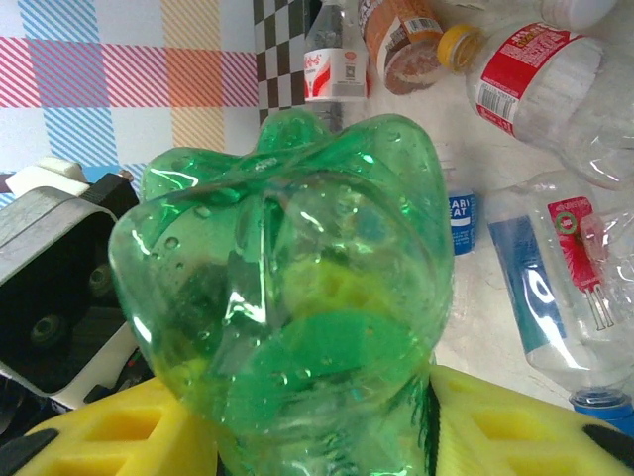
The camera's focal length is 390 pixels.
Someone says the green bottle @ 284,270 is farther from the camera than the red-printed bottle @ 335,59. Are they right?
no
If pixel rows were numbered from the bottom of the photo upward, which of the red-printed bottle @ 335,59 or the green bottle @ 284,270 would sit on a lower-numbered row?
the green bottle
